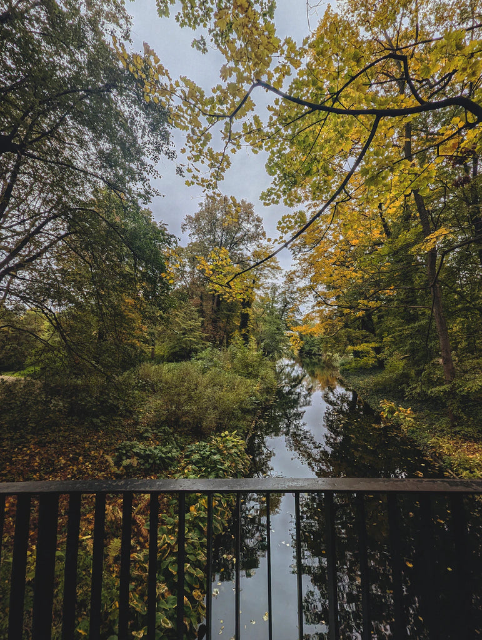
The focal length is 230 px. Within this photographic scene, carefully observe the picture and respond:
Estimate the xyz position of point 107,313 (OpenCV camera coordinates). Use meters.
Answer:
(-3.26, -0.16, 5.63)

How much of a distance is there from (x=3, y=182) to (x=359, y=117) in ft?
22.0

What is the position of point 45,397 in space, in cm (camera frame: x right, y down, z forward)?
(-522, 208, 614)

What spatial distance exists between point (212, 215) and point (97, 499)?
765 inches

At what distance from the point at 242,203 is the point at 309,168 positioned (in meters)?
17.2

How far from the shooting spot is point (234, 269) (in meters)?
3.65

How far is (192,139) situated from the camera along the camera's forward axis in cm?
302

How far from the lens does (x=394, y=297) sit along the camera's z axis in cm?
869

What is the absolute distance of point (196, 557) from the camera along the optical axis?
9.13 ft

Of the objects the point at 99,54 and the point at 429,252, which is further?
the point at 429,252

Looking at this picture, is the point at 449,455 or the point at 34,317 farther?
the point at 34,317

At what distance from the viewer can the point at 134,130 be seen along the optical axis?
5480 millimetres

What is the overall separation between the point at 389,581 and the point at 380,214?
29.6ft

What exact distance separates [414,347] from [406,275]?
9.16 feet

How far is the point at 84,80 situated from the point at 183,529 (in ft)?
23.1

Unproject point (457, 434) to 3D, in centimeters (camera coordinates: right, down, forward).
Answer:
(575, 303, 611)

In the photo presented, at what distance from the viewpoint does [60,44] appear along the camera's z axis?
4.09 m

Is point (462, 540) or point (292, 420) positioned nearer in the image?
point (462, 540)

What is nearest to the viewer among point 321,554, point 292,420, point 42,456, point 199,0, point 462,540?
point 462,540

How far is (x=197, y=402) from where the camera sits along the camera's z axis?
6938mm

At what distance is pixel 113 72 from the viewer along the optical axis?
467cm

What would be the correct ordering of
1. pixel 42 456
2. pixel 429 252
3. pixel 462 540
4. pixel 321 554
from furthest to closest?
pixel 429 252
pixel 42 456
pixel 321 554
pixel 462 540

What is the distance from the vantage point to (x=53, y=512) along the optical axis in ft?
4.18
